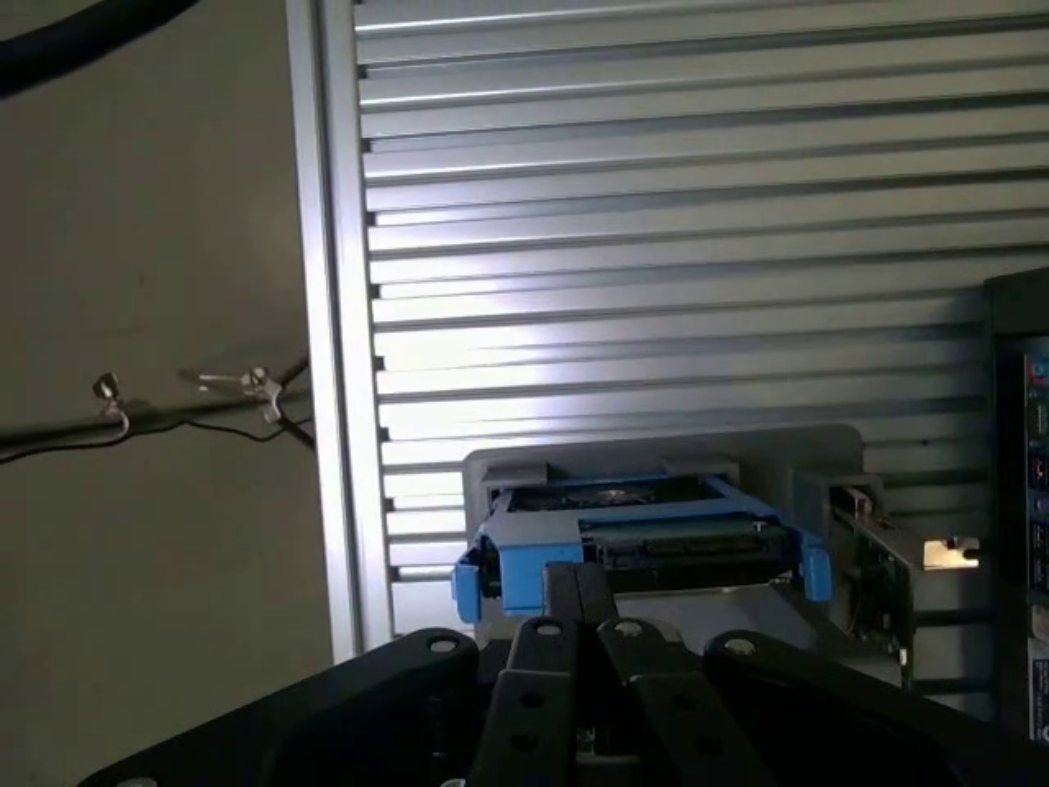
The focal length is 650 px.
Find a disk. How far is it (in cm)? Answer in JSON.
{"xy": [640, 554], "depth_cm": 20.4}
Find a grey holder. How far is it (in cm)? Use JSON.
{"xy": [656, 446], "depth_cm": 34.9}
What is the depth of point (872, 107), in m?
0.344
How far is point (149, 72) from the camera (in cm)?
119.6
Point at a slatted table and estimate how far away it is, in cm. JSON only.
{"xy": [656, 197], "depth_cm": 35.2}
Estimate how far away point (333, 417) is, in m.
0.365
